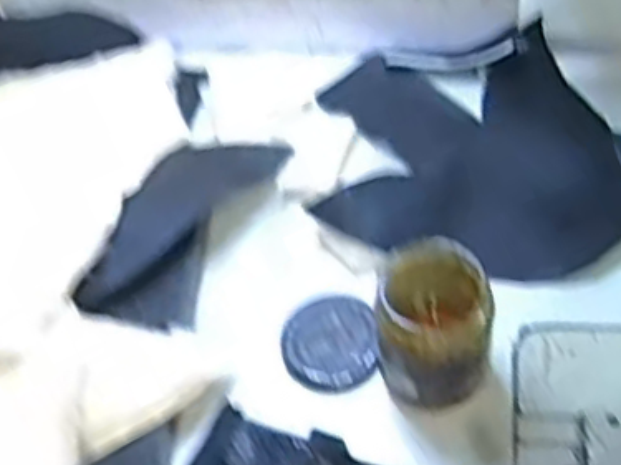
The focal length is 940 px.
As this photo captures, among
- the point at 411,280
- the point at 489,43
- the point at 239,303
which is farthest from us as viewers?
the point at 489,43

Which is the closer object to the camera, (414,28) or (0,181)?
(0,181)

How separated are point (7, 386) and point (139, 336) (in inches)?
3.01

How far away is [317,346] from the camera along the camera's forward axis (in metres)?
0.589

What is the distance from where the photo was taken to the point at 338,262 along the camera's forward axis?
629mm

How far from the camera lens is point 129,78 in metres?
0.705

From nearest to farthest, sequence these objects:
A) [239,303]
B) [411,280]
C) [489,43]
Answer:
[411,280]
[239,303]
[489,43]

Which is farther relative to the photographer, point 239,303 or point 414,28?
point 414,28

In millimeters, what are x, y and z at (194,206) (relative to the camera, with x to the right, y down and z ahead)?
(-75, -16, 648)

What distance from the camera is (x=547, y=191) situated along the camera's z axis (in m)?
0.639

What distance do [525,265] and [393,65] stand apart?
7.94 inches

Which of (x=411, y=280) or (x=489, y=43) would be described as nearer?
(x=411, y=280)

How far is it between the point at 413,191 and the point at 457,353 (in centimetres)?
17.8

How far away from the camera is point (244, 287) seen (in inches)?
25.07

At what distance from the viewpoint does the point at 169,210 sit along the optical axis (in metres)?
0.634

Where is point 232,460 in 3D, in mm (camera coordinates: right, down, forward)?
(-44, 132, 544)

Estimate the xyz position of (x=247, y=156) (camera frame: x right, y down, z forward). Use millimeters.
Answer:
(-41, -51, 672)

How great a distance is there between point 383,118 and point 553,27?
0.146 meters

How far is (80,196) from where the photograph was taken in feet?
2.112

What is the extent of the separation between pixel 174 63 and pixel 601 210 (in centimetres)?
32.7

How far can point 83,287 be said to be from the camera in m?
0.581

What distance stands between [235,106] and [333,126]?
8.0 centimetres

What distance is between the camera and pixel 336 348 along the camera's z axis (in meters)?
0.587
